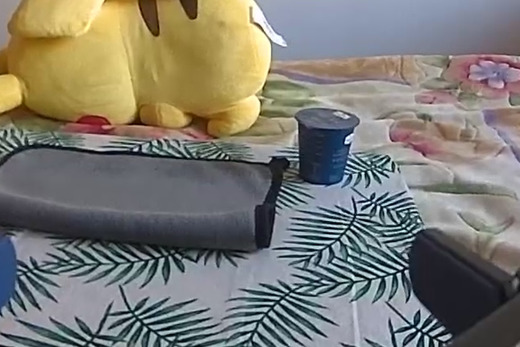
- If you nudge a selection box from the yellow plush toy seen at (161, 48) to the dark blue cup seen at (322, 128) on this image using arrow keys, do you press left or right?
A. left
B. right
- B. right
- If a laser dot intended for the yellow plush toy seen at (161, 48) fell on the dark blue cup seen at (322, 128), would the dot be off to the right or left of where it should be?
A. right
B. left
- A. right
